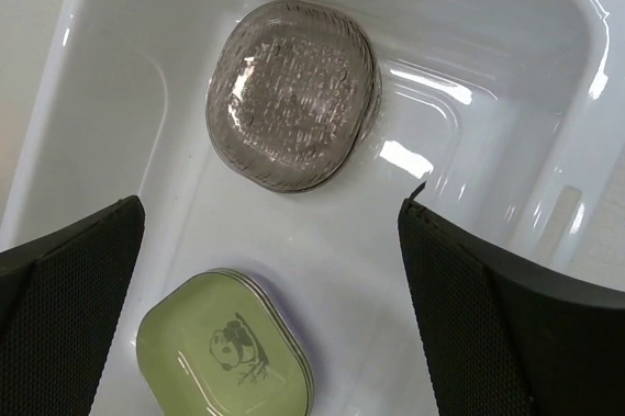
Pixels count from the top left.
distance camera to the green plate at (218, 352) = 0.38 meters
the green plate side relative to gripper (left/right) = Left
